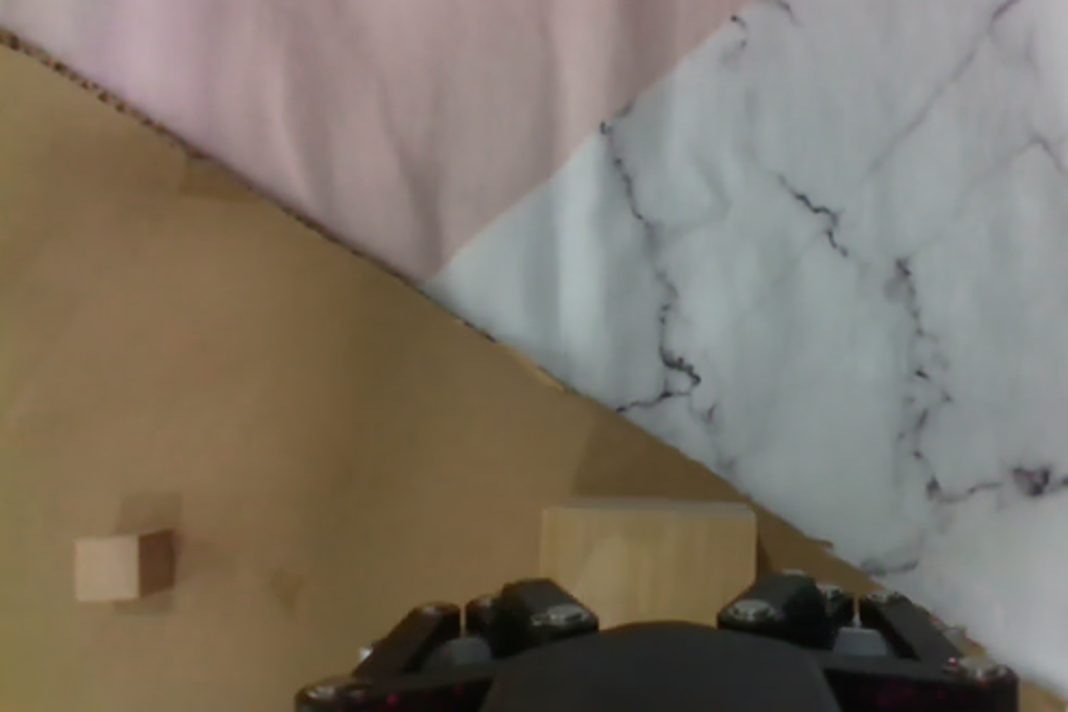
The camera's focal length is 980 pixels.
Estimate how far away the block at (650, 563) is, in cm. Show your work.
Actual size: about 5.8 cm
Opposite edges: (541, 563), (754, 563)
Size in pixels = 754 - 541 = 213 px
Depth = focal length * actual size / size in pixels = 980 * 5.8 / 213 = 26.7 cm
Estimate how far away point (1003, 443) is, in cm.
33.2
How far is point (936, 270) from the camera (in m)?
0.34
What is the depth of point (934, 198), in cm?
34.3
